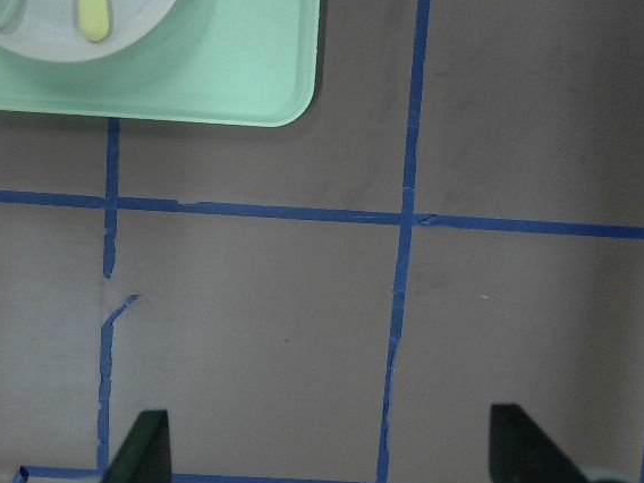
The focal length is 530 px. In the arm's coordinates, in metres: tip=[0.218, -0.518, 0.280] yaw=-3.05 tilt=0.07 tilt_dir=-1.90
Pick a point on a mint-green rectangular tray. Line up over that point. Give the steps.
Mint-green rectangular tray: pixel (230, 58)
Going straight down, the gripper lands at: (295, 286)
Gap right in the picture ≈ -0.046 m
Gap up in the picture ≈ 0.184 m
Picture right, in the arm's axes = (cos(yaw), sin(yaw)) = (cos(-3.05), sin(-3.05)) = (-0.996, -0.091)
Picture up, in the arm's axes = (-sin(yaw), cos(yaw)) = (0.091, -0.996)
Move = gap right × picture right + gap up × picture up = -0.046 × (-0.996, -0.091) + 0.184 × (0.091, -0.996) = (0.063, -0.179) m
Target = tip + move = (0.218, -0.518) + (0.063, -0.179) = (0.281, -0.697) m
Length of the move = √(0.063² + (-0.179)²) = 0.190 m
Lined up before moving (within 0.02 m)? 0.190 ≥ 0.02, so no
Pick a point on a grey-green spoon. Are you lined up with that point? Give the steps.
Grey-green spoon: pixel (1, 11)
Going straight down, the gripper lands at: (295, 286)
Gap right in the picture ≈ -0.223 m
Gap up in the picture ≈ 0.223 m
Picture right, in the arm's axes = (cos(yaw), sin(yaw)) = (cos(-3.05), sin(-3.05)) = (-0.996, -0.091)
Picture up, in the arm's axes = (-sin(yaw), cos(yaw)) = (0.091, -0.996)
Move = gap right × picture right + gap up × picture up = -0.223 × (-0.996, -0.091) + 0.223 × (0.091, -0.996) = (0.242, -0.202) m
Target = tip + move = (0.218, -0.518) + (0.242, -0.202) = (0.460, -0.720) m
Length of the move = √(0.242² + (-0.202)²) = 0.315 m
Lined up (within 0.02 m)? 0.315 ≥ 0.02, so no
